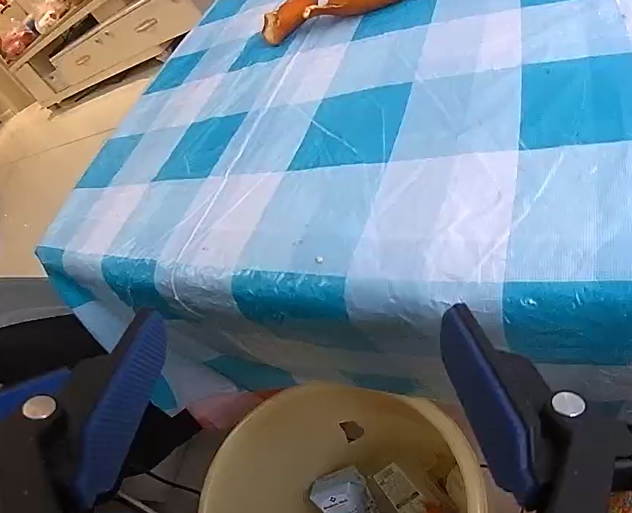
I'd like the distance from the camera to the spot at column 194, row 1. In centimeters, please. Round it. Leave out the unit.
142
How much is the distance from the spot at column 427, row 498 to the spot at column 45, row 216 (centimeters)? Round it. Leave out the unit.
165
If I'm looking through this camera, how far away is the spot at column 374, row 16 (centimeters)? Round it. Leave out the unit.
27
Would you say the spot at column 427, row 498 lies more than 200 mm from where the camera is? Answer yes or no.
Yes
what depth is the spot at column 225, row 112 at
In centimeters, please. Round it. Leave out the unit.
28
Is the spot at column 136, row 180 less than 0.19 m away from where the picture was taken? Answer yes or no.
No
